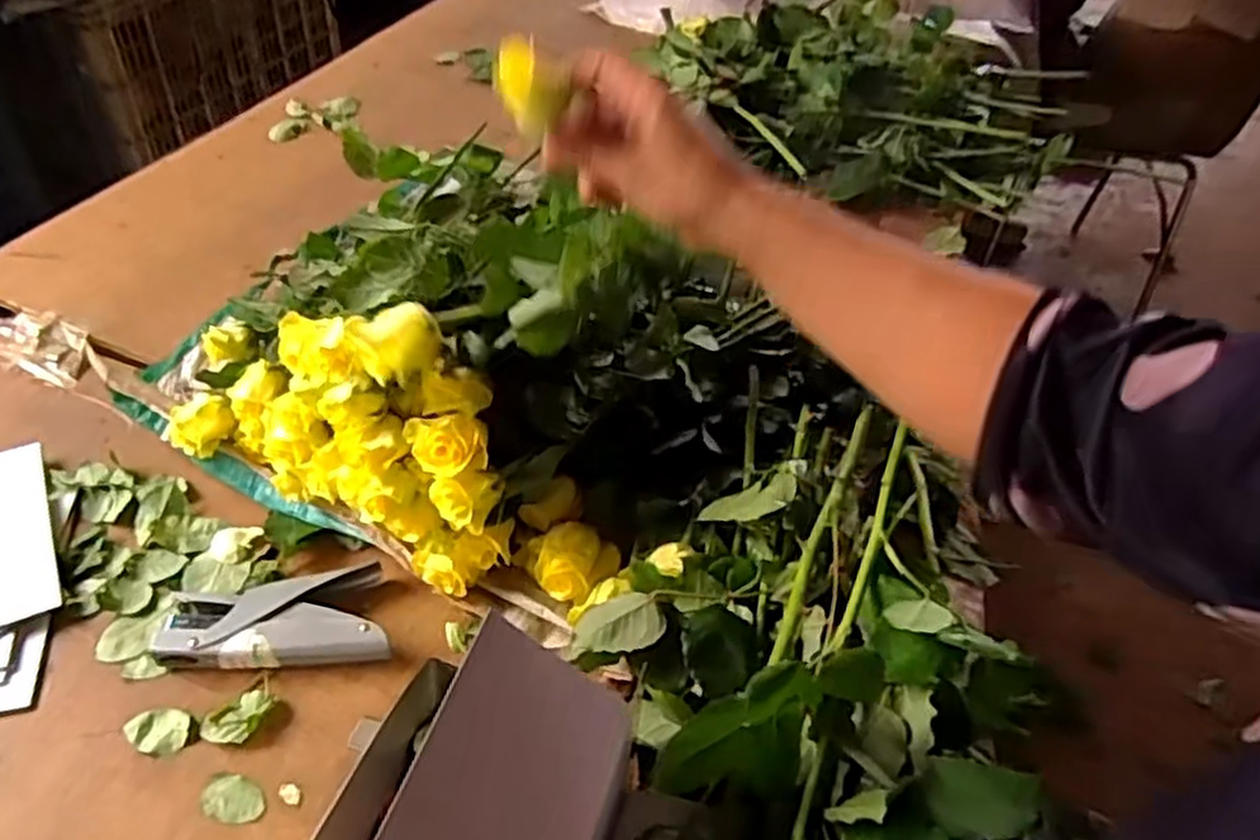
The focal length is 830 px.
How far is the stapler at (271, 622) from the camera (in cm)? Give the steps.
Endpoints: (154, 654), (380, 626)
Actual size ≈ 15.5 cm
Size in the image = √((380 - 154)² + (654 - 626)²) = 228 px
Distance from the camera = focal length · actual size / size in the image = 830 · 15.5 / 228 = 56.4 cm
